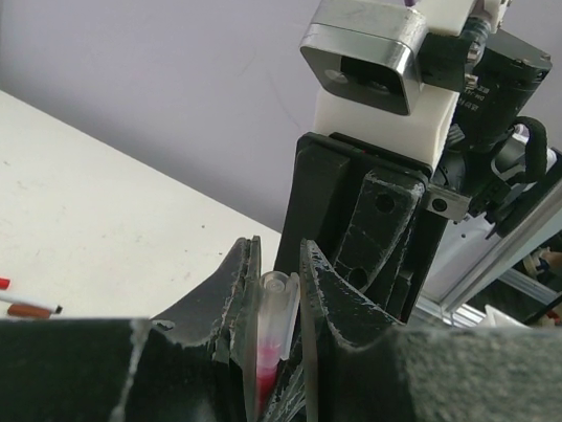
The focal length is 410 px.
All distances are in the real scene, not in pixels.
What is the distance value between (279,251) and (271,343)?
0.044 m

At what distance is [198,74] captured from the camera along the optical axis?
0.694m

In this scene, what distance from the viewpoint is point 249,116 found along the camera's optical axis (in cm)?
70.9

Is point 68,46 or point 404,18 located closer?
point 404,18

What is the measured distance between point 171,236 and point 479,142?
51.7 centimetres

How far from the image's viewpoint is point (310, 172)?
0.574 feet

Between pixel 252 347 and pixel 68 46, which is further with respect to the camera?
pixel 68 46

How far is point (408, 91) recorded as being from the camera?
0.480 feet

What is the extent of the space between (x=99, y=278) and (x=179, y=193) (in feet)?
0.789

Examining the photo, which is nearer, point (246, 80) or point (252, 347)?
point (252, 347)

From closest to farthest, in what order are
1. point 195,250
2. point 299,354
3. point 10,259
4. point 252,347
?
point 252,347 → point 299,354 → point 10,259 → point 195,250

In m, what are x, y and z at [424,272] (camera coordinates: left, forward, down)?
(-0.068, 0.194, 0.029)

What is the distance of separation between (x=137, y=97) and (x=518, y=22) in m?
0.620

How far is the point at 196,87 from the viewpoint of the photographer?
2.314 ft

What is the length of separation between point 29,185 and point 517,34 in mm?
730

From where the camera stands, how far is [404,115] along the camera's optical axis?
163 millimetres

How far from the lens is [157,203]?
27.30 inches

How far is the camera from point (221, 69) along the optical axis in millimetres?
680

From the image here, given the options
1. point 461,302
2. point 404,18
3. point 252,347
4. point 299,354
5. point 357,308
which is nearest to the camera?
point 357,308

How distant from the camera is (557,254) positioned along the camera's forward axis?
1843 millimetres

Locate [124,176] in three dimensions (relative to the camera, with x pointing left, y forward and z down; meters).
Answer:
(0.273, 0.711, -0.060)

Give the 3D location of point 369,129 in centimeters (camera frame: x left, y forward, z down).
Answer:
(-3.8, 17.4, -3.5)

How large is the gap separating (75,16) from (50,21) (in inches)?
2.19
